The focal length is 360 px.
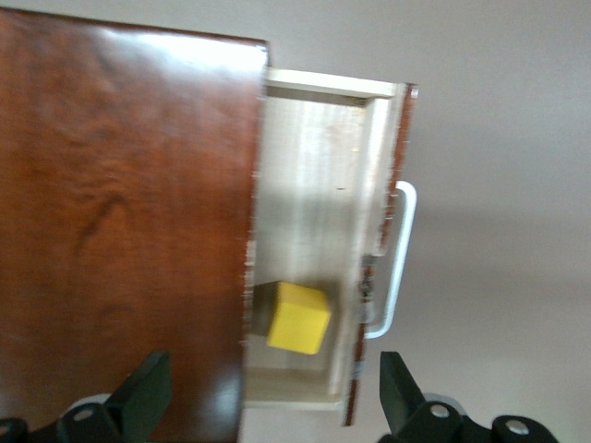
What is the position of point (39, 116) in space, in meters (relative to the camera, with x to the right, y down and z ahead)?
(-0.176, -0.074, 0.241)

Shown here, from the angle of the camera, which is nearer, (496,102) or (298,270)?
(298,270)

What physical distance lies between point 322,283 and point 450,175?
0.793 ft

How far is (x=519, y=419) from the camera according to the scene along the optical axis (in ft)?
0.316

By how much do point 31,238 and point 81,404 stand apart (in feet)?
0.687

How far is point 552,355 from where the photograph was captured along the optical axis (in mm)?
574

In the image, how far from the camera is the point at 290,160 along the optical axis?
34.4cm

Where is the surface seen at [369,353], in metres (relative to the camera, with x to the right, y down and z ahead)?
(0.112, 0.199, 0.558)

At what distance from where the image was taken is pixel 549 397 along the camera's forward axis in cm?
59.8

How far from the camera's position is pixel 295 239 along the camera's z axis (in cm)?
36.7

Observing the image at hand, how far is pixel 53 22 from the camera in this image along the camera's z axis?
0.739 ft

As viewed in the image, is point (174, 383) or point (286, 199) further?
point (286, 199)

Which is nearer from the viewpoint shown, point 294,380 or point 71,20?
point 71,20

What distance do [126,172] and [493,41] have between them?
0.446m

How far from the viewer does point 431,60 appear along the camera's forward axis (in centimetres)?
43.8

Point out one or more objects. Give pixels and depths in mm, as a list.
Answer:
- yellow block (297, 318): 335 mm

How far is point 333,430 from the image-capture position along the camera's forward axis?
0.601 metres

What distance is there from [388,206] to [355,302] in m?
0.101
